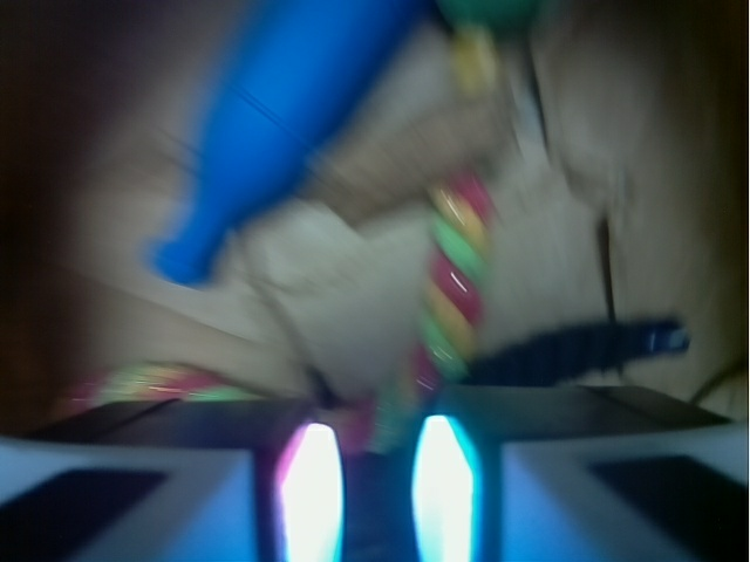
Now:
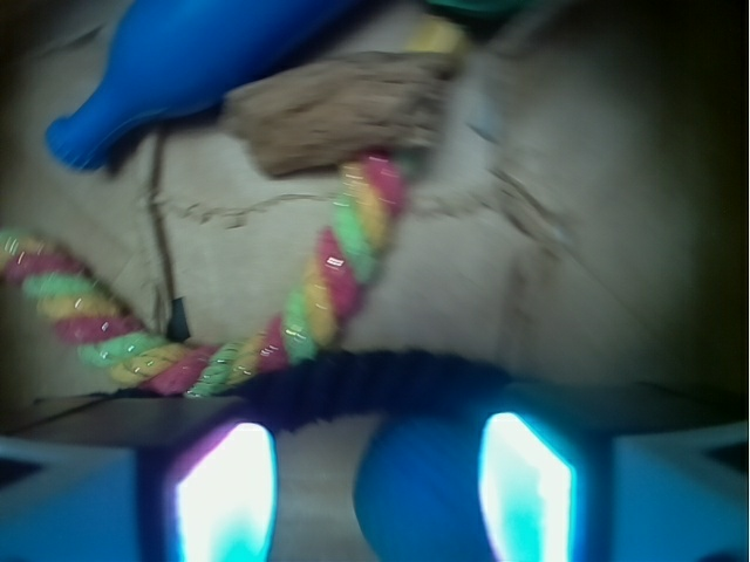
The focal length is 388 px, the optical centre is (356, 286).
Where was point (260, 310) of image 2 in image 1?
[392, 350]
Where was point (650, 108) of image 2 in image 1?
[654, 64]
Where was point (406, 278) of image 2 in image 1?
[510, 274]
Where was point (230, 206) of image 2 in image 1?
[334, 269]
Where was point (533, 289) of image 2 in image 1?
[619, 244]
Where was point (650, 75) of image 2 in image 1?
[644, 38]
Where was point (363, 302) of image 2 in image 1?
[481, 309]
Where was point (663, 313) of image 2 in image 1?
[724, 225]
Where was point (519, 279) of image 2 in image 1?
[604, 240]
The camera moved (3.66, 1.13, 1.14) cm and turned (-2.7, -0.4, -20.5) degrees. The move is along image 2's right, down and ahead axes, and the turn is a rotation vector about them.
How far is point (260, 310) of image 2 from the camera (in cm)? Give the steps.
Same point in image 1: (392, 350)
Lens distortion: small
Without the rotation = (392, 350) rotated by (2.7, 0.4, 20.5) degrees = (373, 341)
Shift in x = 373 - 260 = 113 px
Pixels from centre = 373 - 356 = 17 px
Depth = (focal length * move right - pixels from centre * move ahead) / shift = (388 * 3.66 - 17 * 1.14) / 113 = (1420.08 - 19.38) / 113 = 1400.7 / 113 = 12.4 cm
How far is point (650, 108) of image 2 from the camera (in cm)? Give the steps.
Same point in image 1: (654, 64)
Lens distortion: too large to triangulate
Estimated depth ≈ 10.2 cm
